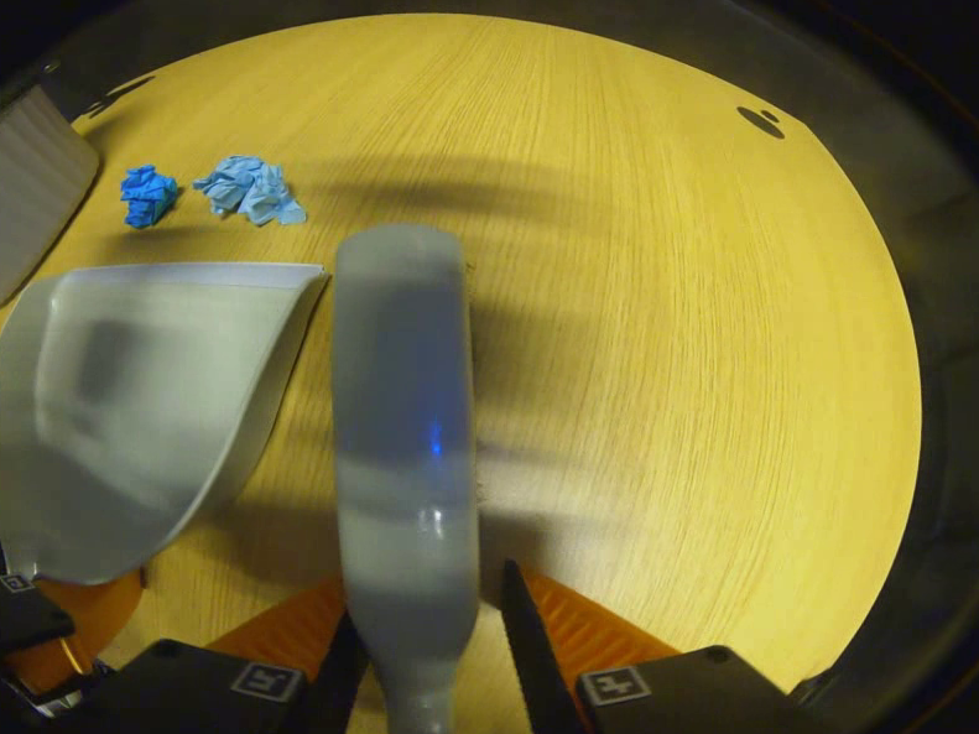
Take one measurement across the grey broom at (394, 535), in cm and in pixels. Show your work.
Physical size ≈ 3.6 cm
Endpoints: (339, 538), (478, 532)
Size in the image = √((478 − 339)² + (538 − 532)²) = 139 px
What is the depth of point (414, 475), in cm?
9.4
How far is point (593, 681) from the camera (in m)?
0.060
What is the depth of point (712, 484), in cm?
12.8
